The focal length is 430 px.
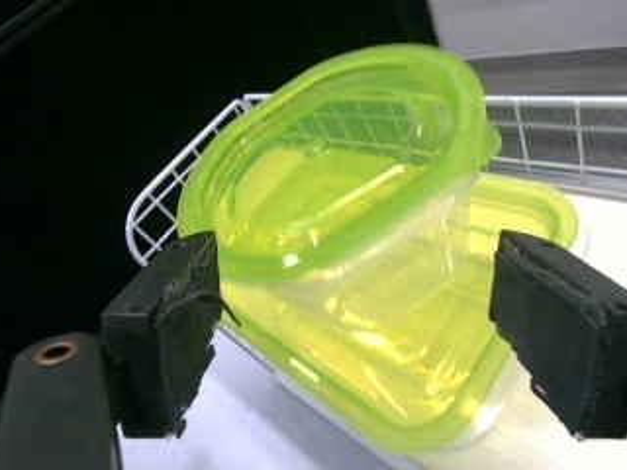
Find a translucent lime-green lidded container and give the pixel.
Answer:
(347, 243)

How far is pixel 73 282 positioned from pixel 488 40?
68.40 inches

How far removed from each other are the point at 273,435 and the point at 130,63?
1.00m

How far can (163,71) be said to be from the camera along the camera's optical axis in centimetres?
114.2

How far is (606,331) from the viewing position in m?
0.07

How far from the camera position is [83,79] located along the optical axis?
1.02 metres

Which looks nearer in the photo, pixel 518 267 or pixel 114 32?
pixel 518 267

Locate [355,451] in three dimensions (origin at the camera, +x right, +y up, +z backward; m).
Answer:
(0.038, -0.193, -0.376)

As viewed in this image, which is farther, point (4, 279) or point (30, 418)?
point (4, 279)

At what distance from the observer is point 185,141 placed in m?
1.25

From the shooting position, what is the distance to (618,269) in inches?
6.86

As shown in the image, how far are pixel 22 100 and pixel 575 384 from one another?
1166mm

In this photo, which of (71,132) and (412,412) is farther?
(71,132)

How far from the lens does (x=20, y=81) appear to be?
0.94m

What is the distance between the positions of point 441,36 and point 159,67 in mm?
1245

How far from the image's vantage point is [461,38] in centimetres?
176.7

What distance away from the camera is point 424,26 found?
1733 mm

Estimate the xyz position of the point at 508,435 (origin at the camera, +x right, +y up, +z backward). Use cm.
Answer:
(7.2, -7.4, -15.5)
